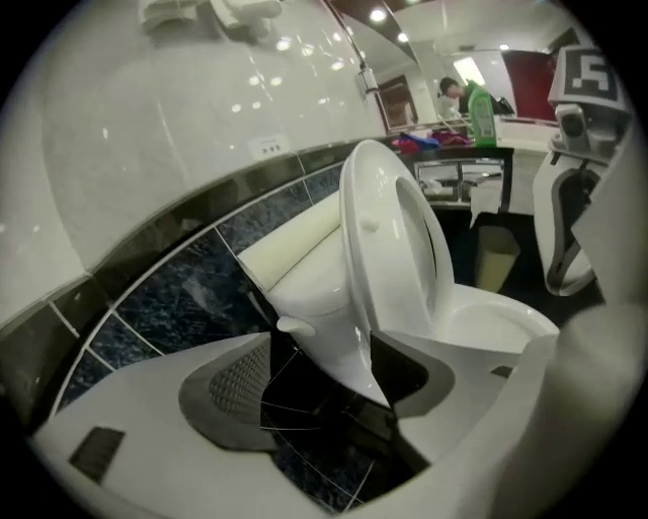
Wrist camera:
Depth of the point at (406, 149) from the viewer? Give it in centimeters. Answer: 45.6 cm.
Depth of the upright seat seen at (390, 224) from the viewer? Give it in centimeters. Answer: 16.2 cm.
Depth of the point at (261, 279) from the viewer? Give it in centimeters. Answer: 23.2 cm.
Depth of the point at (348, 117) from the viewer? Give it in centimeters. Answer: 45.0 cm.
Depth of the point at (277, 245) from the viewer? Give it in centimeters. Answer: 26.3 cm.
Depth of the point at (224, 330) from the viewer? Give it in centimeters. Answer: 26.0 cm.
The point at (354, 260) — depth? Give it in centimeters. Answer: 14.7 cm.
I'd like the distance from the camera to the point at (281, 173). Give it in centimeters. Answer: 30.7 cm.
